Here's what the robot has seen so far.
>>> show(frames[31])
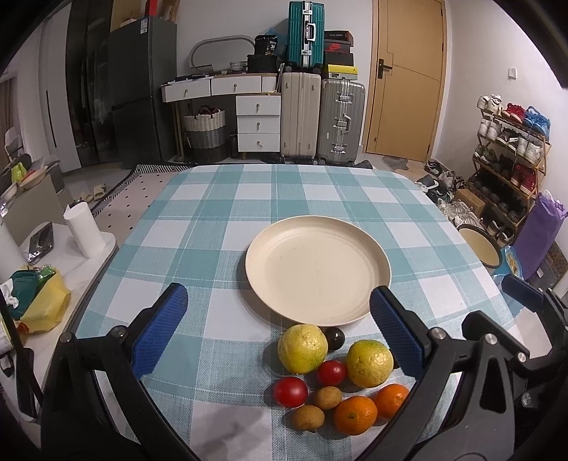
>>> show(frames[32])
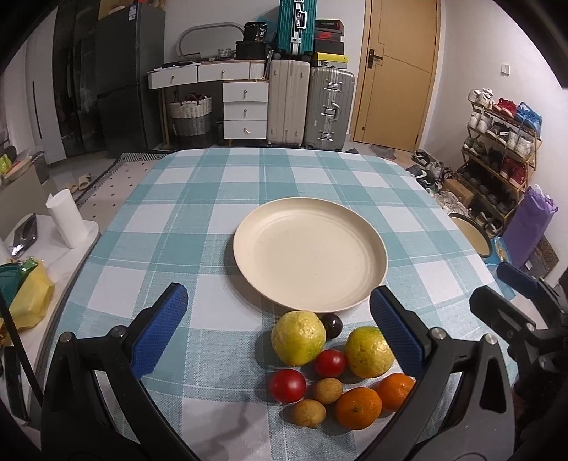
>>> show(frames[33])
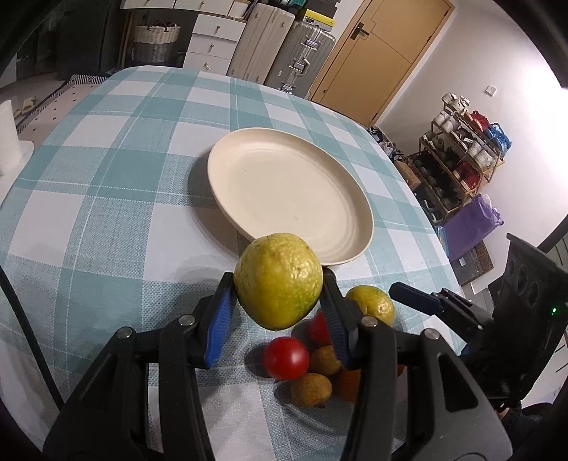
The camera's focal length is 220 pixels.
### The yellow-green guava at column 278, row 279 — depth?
9.4 cm

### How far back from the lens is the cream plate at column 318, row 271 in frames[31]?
29.5 cm

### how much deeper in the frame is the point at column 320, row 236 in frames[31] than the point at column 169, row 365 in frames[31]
17.0 cm

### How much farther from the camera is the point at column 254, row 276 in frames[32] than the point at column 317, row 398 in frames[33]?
13.6 cm

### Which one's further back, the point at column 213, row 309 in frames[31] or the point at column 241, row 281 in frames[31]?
the point at column 241, row 281 in frames[31]

